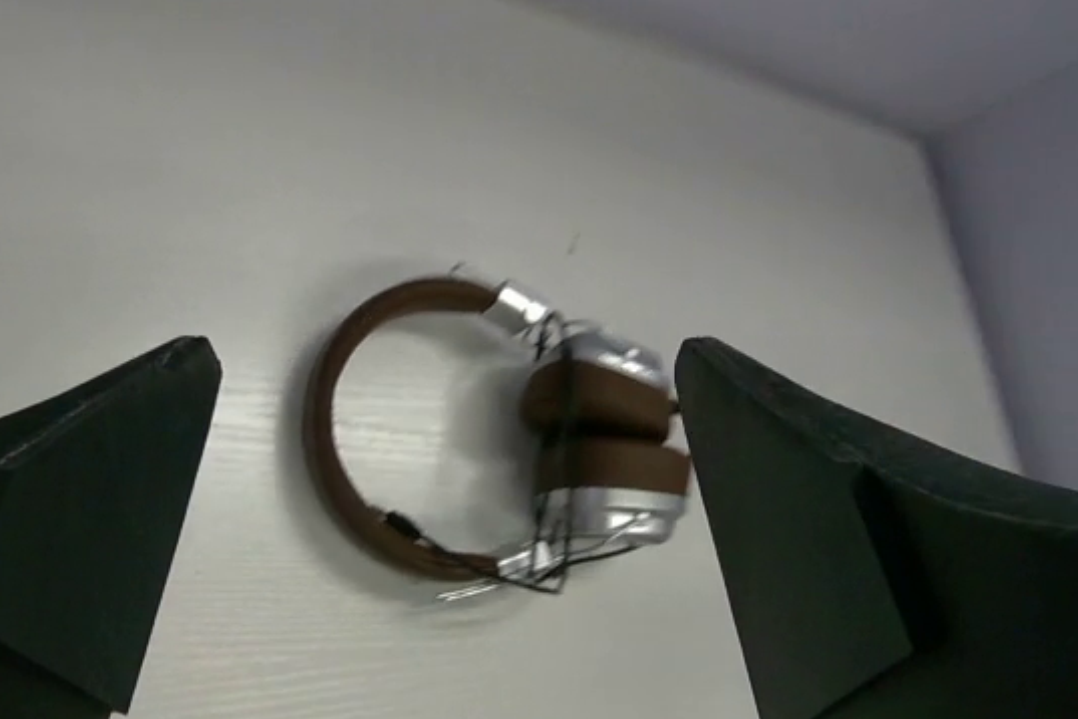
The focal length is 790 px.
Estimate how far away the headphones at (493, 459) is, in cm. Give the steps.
Actual size ~ 14.6 cm
Edges: (478, 578), (517, 286)
Apparent size = sqrt((517 - 478)**2 + (578 - 286)**2) = 295 px
Distance = focal length * actual size / apparent size = 790 * 14.6 / 295 = 39.1 cm
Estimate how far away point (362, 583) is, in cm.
36.2
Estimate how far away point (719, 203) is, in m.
0.593
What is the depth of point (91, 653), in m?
0.104
